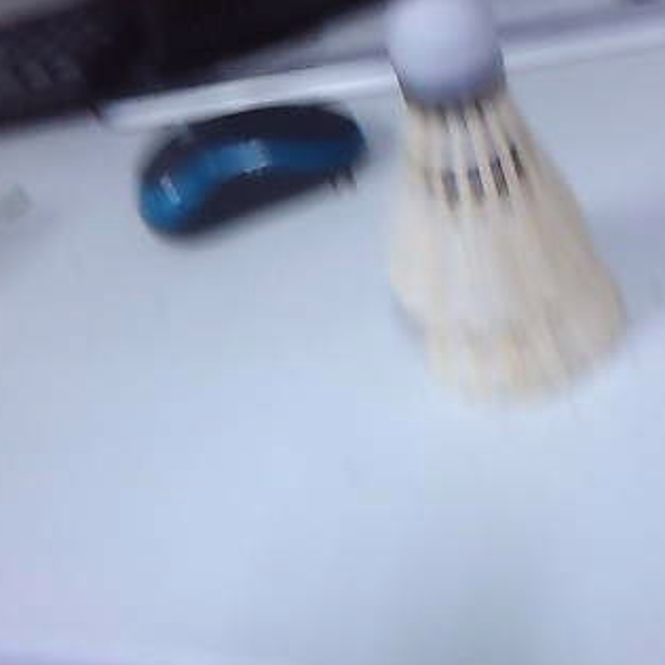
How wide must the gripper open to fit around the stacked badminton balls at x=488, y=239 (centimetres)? approx. 4.5 centimetres
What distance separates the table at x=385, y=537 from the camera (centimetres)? approx. 25.1 centimetres
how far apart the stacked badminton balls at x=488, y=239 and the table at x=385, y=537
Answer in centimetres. approx. 8.2 centimetres
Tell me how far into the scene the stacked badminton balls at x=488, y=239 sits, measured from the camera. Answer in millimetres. approx. 247 millimetres
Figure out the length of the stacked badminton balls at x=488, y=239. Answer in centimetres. approx. 10.8 centimetres
